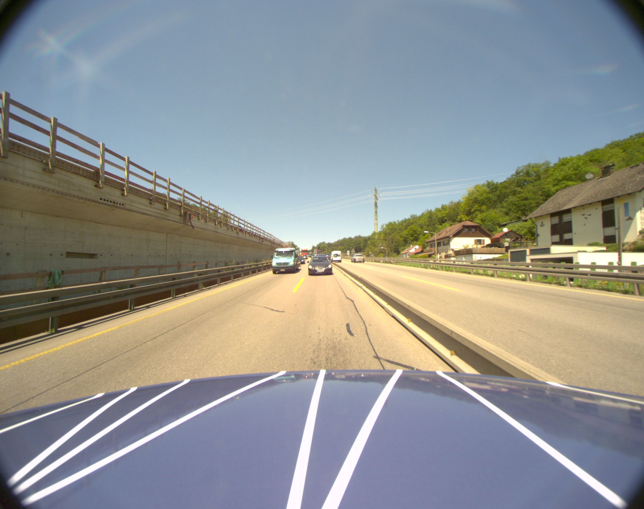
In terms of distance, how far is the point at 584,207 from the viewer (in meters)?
30.2

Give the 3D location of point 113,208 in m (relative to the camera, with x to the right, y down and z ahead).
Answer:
(-8.66, -1.99, 9.35)

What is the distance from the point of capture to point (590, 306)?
6343 mm

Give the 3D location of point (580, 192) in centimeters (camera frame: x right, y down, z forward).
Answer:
(3759, -944, 3309)

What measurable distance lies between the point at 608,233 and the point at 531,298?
34.5 m

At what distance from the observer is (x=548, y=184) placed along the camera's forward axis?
217 feet

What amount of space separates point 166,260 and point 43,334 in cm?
953

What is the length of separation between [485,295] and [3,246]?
1579cm

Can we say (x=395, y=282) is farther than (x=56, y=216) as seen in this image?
Yes

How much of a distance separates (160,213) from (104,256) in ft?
10.6

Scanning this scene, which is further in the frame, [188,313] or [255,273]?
[255,273]

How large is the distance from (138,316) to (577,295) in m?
14.5

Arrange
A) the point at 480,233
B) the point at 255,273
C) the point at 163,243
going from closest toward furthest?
the point at 163,243 → the point at 255,273 → the point at 480,233

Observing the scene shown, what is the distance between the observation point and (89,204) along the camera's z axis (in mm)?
8346

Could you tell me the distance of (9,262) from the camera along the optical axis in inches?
273

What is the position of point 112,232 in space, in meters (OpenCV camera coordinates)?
(-9.75, -1.16, 10.46)

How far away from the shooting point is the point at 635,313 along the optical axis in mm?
5601

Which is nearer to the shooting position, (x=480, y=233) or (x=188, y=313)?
(x=188, y=313)

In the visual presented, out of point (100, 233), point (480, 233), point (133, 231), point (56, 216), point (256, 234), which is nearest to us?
point (56, 216)

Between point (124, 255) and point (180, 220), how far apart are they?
3.70 meters

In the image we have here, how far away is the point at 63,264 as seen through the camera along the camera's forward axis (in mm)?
8418

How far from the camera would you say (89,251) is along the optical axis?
937 cm

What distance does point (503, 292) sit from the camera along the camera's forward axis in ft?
28.7
